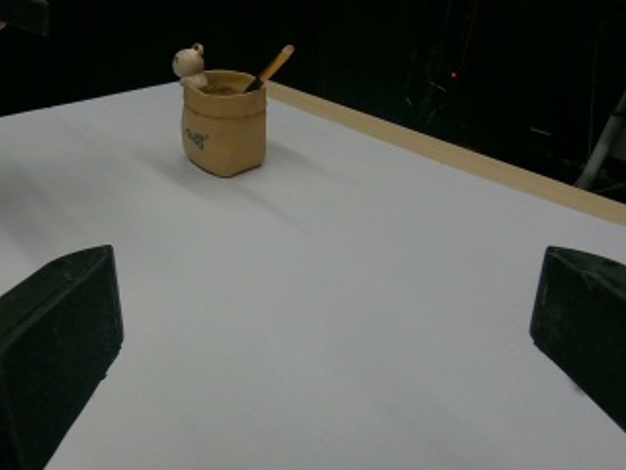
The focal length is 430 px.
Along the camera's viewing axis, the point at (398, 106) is 163 cm out.
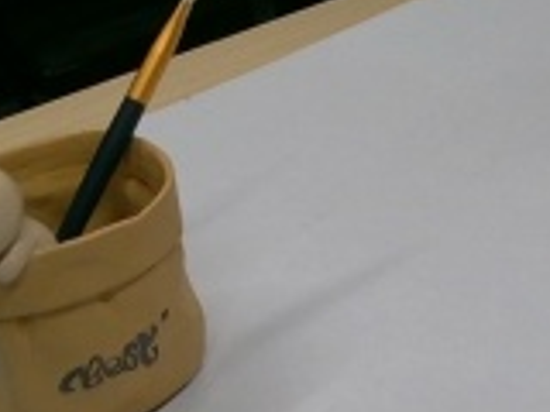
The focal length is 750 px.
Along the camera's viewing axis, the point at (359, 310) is 29 cm out.
